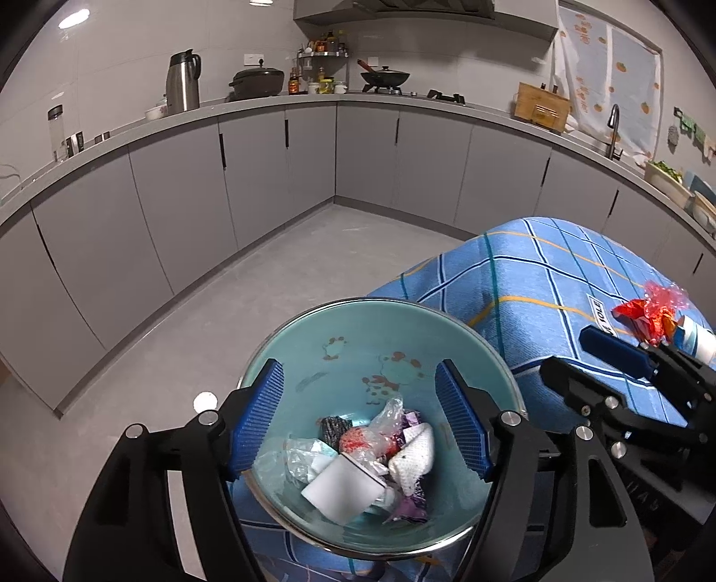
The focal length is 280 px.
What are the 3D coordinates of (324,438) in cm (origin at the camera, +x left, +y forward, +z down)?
(4.4, 31.6, 18.3)

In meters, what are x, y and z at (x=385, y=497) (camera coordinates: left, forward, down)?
(-0.029, 0.240, 0.220)

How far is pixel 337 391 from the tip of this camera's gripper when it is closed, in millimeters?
212

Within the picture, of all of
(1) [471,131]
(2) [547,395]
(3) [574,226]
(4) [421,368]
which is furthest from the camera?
(1) [471,131]

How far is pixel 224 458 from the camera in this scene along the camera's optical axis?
61 mm

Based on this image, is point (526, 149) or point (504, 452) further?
point (526, 149)

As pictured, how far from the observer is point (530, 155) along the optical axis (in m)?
1.060

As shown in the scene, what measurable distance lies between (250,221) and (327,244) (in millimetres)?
435

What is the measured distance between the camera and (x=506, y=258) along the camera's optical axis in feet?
1.017

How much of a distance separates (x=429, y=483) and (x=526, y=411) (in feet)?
0.520

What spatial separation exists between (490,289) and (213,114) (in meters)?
1.092

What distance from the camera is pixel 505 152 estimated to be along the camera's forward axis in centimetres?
112.5

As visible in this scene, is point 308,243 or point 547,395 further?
point 308,243

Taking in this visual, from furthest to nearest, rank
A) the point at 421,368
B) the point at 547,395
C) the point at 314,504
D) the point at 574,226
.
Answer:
1. the point at 574,226
2. the point at 421,368
3. the point at 314,504
4. the point at 547,395

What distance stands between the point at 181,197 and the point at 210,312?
0.489 metres

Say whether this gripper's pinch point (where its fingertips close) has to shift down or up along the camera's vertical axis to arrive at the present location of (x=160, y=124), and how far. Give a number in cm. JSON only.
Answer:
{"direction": "up", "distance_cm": 60.5}

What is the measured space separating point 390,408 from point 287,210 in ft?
4.492

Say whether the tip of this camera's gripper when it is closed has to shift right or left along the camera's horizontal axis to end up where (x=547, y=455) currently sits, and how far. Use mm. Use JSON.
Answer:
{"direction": "right", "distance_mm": 57}

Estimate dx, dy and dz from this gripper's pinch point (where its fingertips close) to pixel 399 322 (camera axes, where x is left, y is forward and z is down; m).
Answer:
(-0.041, 0.142, -0.007)

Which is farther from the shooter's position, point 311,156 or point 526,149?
point 311,156

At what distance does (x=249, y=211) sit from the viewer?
121.5 centimetres

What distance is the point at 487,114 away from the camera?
3.408 feet

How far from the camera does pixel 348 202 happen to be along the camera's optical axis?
1.802m

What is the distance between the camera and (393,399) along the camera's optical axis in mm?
326

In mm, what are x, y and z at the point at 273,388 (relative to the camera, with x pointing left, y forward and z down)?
(35, 105, 39)

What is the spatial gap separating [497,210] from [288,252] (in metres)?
1.157

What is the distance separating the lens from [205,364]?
85.7 centimetres
